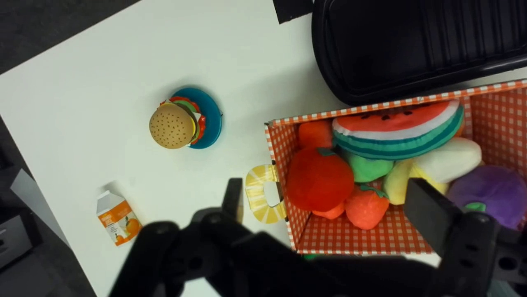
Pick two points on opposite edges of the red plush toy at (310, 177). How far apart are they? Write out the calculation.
Physical size ≈ 7.9 cm
Opposite edges: (288, 169), (352, 192)
Size in pixels = √((352 - 288)² + (192 - 169)²) = 68 px
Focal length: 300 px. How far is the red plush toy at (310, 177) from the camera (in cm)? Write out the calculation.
Distance from the camera = focal length × physical size / size in pixels = 300 × 7.9 / 68 = 34.9 cm
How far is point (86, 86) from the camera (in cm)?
53.4
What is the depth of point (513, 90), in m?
0.30
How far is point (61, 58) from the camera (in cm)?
53.2
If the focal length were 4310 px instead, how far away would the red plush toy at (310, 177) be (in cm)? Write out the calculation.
Distance from the camera = focal length × physical size / size in pixels = 4310 × 7.9 / 68 = 500.7 cm
